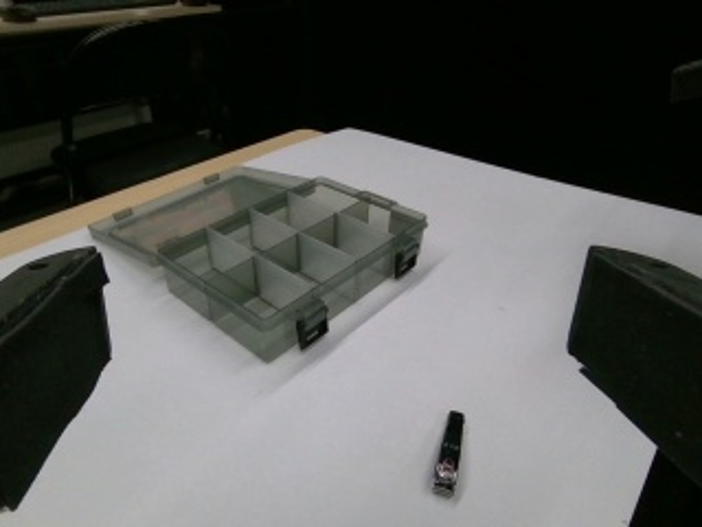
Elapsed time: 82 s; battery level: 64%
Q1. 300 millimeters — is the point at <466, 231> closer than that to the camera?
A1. no

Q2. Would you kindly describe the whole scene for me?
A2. An open, translucent grey-green compartment box sits on a white-covered table, with a small black and silver nail clipper lying nearer the camera. Two dark gripper fingers reach in from the left and right edges. The background is mostly dark, with what looks like a chair and part of another table at the upper left.

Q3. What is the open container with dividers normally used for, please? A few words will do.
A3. Sorting and storing small items

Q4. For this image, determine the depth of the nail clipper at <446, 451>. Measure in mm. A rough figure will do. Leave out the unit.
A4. 264

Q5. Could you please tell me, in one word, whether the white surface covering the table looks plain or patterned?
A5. Plain

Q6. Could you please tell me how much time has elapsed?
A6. The elapsed time is 82 seconds.

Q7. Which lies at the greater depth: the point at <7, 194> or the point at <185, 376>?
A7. point at <7, 194>

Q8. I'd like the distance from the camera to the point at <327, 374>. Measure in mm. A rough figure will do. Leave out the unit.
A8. 320

